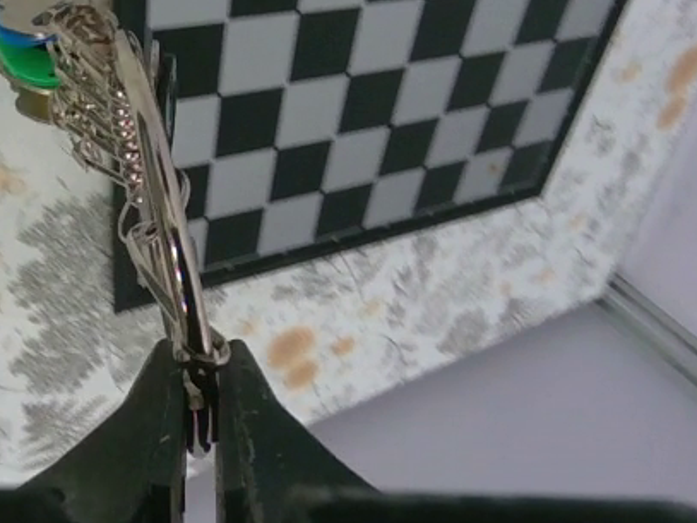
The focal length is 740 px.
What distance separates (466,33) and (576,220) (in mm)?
290

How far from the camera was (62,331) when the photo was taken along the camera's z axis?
15.62 inches

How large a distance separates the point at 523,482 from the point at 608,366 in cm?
16.2

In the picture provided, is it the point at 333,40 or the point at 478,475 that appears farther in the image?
the point at 478,475

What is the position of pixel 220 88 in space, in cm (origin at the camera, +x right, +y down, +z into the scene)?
(-5.8, -7.8, 33.1)

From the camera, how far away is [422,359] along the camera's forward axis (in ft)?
2.160

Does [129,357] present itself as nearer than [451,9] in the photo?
No

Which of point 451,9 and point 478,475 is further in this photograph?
point 478,475

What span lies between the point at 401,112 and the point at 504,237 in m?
0.220

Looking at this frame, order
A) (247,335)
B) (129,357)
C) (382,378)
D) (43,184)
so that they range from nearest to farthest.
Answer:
(43,184) < (129,357) < (247,335) < (382,378)

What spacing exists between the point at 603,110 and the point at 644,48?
0.155 feet

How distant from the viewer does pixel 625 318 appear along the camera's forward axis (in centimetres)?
77.5

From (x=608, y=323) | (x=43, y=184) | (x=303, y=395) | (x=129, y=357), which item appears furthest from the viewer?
(x=608, y=323)

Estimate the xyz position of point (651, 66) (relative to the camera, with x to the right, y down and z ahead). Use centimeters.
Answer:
(20.8, -13.8, 56.5)

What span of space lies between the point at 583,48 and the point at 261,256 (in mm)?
227

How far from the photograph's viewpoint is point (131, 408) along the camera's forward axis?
95 mm

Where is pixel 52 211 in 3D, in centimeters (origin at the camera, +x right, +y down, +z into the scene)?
(-14.4, -2.4, 34.2)

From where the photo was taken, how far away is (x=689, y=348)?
74.2 cm

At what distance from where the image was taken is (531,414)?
0.694 metres

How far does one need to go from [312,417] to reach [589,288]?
12.16 inches

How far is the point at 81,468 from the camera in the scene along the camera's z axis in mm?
76

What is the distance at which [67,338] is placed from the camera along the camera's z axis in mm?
402

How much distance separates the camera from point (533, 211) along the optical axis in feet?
1.975
